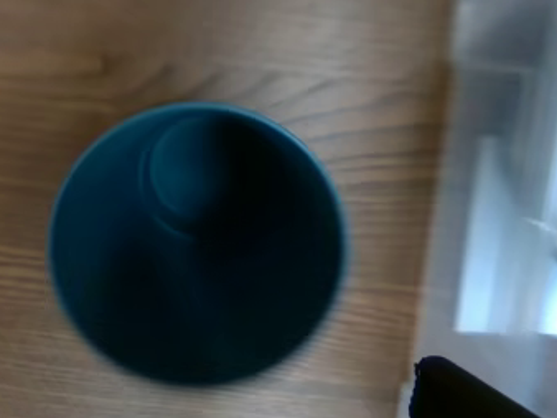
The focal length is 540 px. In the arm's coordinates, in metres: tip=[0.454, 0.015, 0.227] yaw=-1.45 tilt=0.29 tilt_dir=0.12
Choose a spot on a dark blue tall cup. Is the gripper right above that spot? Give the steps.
Dark blue tall cup: at (196, 227)
Spot straight below the gripper: (203, 186)
Offset right in the picture ≈ -0.004 m
Offset up in the picture ≈ -0.024 m
Picture right, in the arm's axes = (cos(yaw), sin(yaw)) = (cos(-1.45), sin(-1.45)) = (0.121, -0.993)
Picture up, in the arm's axes = (-sin(yaw), cos(yaw)) = (0.993, 0.121)
Move = offset right × picture right + offset up × picture up = -0.004 × (0.121, -0.993) + (-0.024) × (0.993, 0.121) = (-0.024, 0.001) m
Goal = tip + move = (0.454, 0.015) + (-0.024, 0.001) = (0.430, 0.016) m
Distance to move = √((-0.024)² + 0.001²) = 0.024 m
Lined up (within 0.02 m)? 0.024 ≥ 0.02, so no
